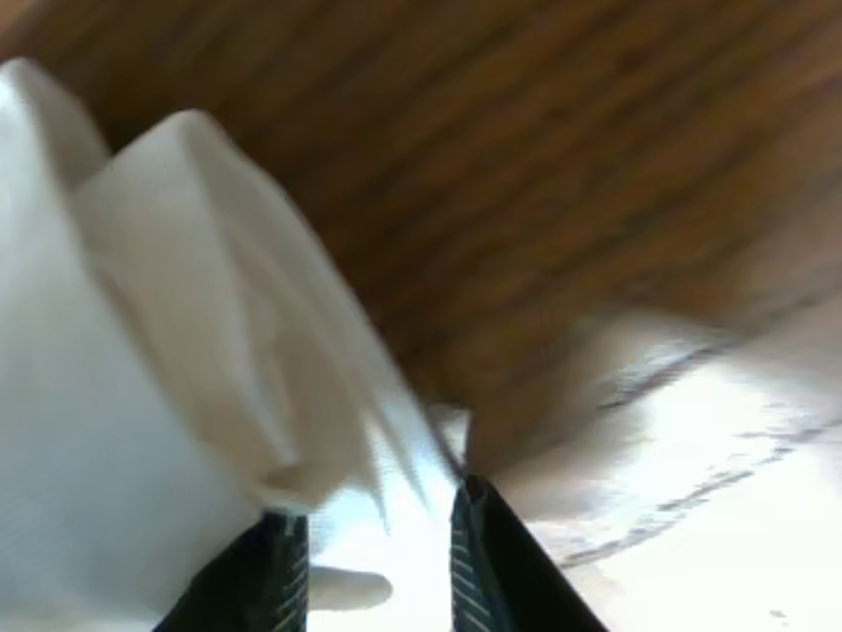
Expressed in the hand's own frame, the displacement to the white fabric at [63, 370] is 1.1 in to the left, 1.2 in up and 0.4 in back.
